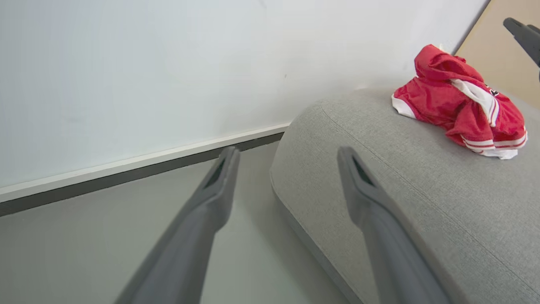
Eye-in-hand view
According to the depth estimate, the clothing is 40 centimetres from the camera.
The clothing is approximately 12 centimetres in width.
